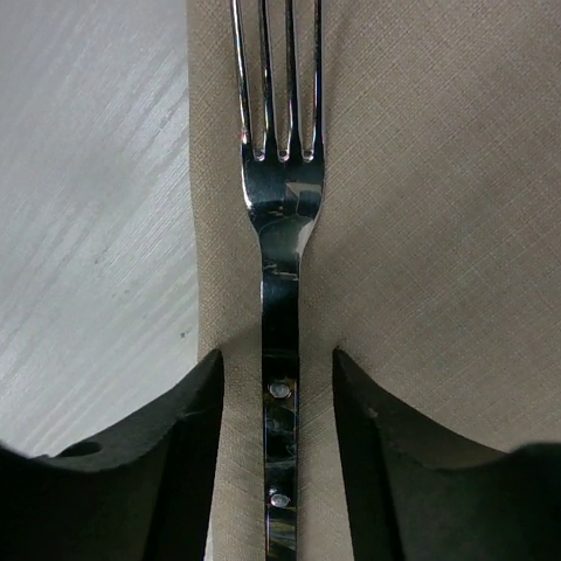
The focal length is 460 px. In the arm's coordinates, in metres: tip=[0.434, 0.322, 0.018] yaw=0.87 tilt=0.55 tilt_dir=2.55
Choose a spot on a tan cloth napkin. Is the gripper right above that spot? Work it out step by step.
Tan cloth napkin: at (483, 256)
Where the gripper would land: (275, 345)
Offset right in the image ≈ 0.063 m
Offset up in the image ≈ 0.031 m
Image right, in the arm's axes = (cos(yaw), sin(yaw)) = (cos(0.87), sin(0.87)) = (0.645, 0.764)
Image up, in the arm's axes = (-sin(yaw), cos(yaw)) = (-0.764, 0.645)
Move = offset right × image right + offset up × image up = 0.063 × (0.645, 0.764) + 0.031 × (-0.764, 0.645) = (0.017, 0.068) m
Goal = tip + move = (0.434, 0.322) + (0.017, 0.068) = (0.451, 0.390) m
Distance to move = √(0.017² + 0.068²) = 0.070 m
Lined up (within 0.02 m)? 0.070 ≥ 0.02, so no
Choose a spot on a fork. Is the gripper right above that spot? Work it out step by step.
Fork: at (282, 180)
Where the gripper would land: (275, 345)
Offset right in the image ≈ 0.002 m
Offset up in the image ≈ 0.053 m
Image right, in the arm's axes = (cos(yaw), sin(yaw)) = (cos(0.87), sin(0.87)) = (0.645, 0.764)
Image up, in the arm's axes = (-sin(yaw), cos(yaw)) = (-0.764, 0.645)
Move = offset right × image right + offset up × image up = 0.002 × (0.645, 0.764) + 0.053 × (-0.764, 0.645) = (-0.039, 0.036) m
Goal = tip + move = (0.434, 0.322) + (-0.039, 0.036) = (0.395, 0.358) m
Distance to move = √((-0.039)² + 0.036²) = 0.053 m
Lined up (within 0.02 m)? 0.053 ≥ 0.02, so no
